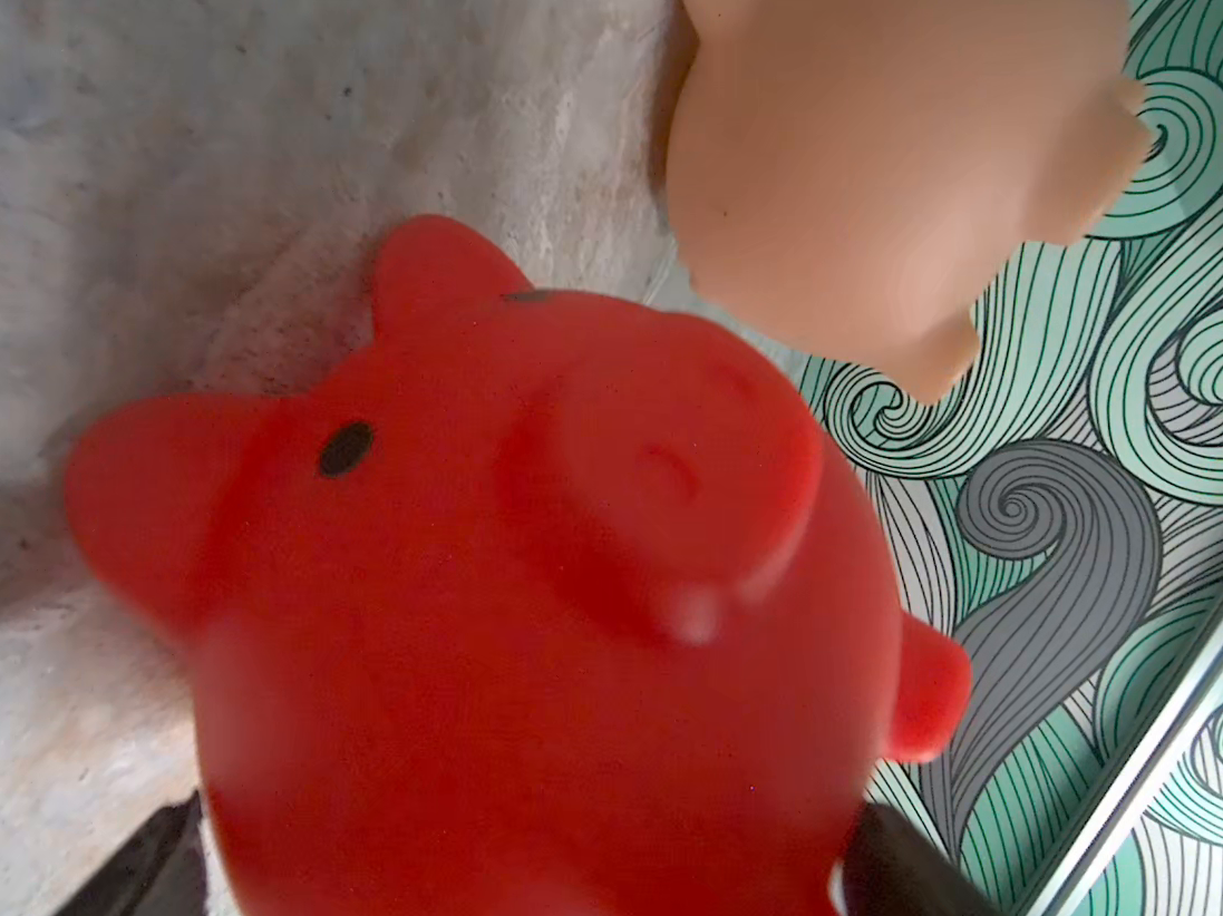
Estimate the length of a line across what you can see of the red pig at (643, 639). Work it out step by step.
True span ≈ 8.6 cm
Opposite edges: (232, 886), (870, 504)
Span in the image = sqrt((870 - 232)^2 + (886 - 504)^2) = 744 px
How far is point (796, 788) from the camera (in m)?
0.078
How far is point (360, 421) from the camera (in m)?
0.090
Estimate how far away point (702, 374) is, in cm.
8.5
